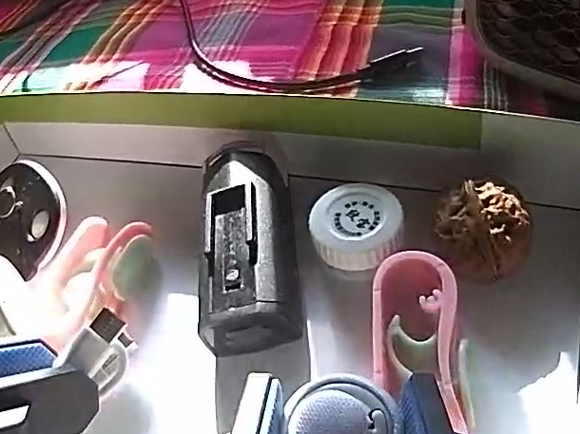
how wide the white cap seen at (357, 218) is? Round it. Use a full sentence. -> A gripper closing on the white cap seen at (357, 218) needs an opening of about 1 inch.
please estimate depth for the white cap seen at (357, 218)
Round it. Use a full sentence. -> Measured from the camera, the white cap seen at (357, 218) is 6 inches away.
